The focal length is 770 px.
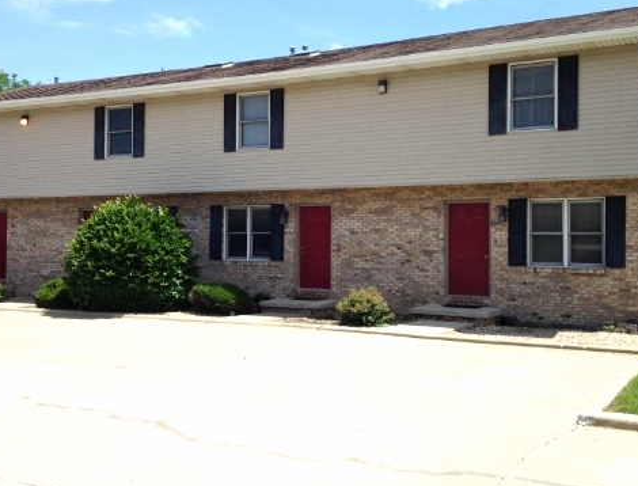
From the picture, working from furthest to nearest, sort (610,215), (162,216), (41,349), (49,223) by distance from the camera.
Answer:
(49,223) > (162,216) > (610,215) > (41,349)

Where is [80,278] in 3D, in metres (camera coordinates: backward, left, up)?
(-16.86, 5.30, -0.80)

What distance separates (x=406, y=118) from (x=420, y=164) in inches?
41.0

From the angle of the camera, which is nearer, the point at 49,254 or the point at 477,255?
the point at 477,255

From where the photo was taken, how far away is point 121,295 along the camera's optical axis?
16.8 m

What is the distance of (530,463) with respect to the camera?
6.09 meters

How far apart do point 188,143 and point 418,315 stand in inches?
280

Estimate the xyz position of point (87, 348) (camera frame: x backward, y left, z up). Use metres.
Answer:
(-12.16, 3.70, -1.68)

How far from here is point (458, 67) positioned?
15.3 meters

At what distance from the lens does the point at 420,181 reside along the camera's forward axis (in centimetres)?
1569

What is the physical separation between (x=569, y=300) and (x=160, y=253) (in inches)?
333

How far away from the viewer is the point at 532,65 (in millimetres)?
14747

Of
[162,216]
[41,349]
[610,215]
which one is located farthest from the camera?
[162,216]

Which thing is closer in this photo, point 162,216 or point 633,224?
point 633,224

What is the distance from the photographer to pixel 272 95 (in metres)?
17.5

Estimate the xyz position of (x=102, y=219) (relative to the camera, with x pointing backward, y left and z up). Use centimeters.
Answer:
(-1682, 480, 53)

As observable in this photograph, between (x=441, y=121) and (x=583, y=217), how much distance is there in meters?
3.31

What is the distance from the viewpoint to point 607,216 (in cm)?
1424

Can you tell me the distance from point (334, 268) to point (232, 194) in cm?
319

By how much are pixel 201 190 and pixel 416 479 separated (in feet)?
44.4

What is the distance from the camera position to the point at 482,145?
1506 cm

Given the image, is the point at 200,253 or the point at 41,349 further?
the point at 200,253

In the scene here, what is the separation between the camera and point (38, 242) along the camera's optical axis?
20945 mm
